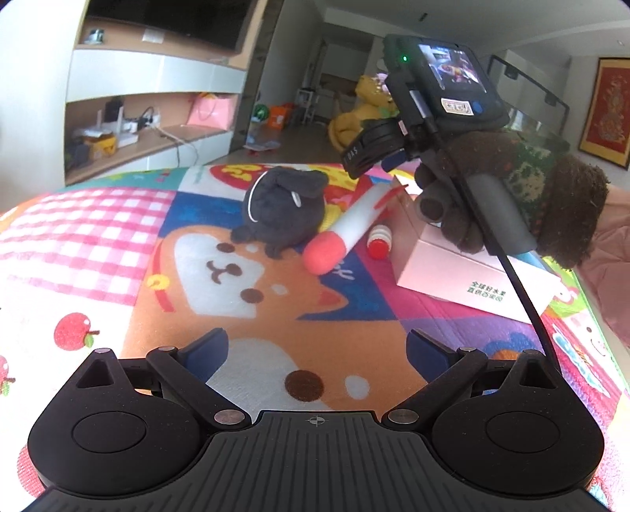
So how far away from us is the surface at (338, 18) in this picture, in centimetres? around 417.2 cm
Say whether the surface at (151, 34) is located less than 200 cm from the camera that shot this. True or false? true
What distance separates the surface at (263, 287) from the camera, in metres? around 0.228 m
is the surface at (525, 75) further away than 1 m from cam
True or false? true
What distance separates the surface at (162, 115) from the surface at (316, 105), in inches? around 164.2 in
